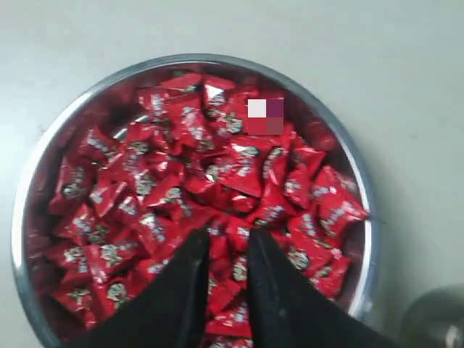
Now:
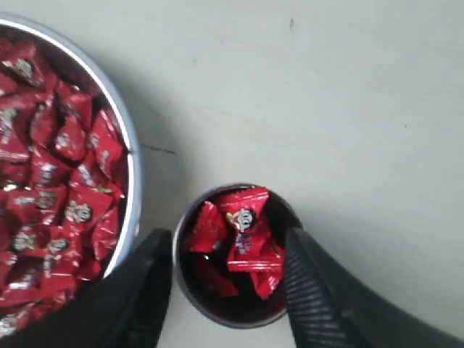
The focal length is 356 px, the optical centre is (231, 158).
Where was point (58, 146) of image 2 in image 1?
[289, 191]
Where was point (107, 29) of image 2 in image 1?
[333, 90]
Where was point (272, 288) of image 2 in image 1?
out of view
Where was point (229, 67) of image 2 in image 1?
[450, 149]
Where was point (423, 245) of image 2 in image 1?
out of view
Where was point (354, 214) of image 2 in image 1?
out of view
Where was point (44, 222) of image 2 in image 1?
hidden
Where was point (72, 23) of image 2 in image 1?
[301, 79]
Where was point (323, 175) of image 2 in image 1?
out of view
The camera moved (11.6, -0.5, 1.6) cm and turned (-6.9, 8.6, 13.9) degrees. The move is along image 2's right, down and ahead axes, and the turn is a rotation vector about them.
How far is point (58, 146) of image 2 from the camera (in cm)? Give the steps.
In image 1: (289, 191)
Lens distortion: small
With the camera's turn undone = (289, 191) rotated by (6.9, -8.6, -13.9) degrees = (236, 140)
Parallax in x = 236 - 58 = 178 px
Pixels from centre = 236 - 231 = 5 px
Depth = (focal length * move right - pixels from centre * move ahead) / parallax = (356 * 11.6 - 5 * 1.6) / 178 = (4129.6 - 8) / 178 = 4121.6 / 178 = 23.2 cm
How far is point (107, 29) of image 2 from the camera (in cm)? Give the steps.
In image 1: (333, 90)
Lens distortion: small
With the camera's turn undone = (333, 90) rotated by (6.9, -8.6, -13.9) degrees = (256, 31)
Parallax in x = 256 - 107 = 149 px
Pixels from centre = 256 - 231 = 25 px
Depth = (focal length * move right - pixels from centre * move ahead) / parallax = (356 * 11.6 - 25 * 1.6) / 149 = (4129.6 - 40) / 149 = 4089.6 / 149 = 27.4 cm
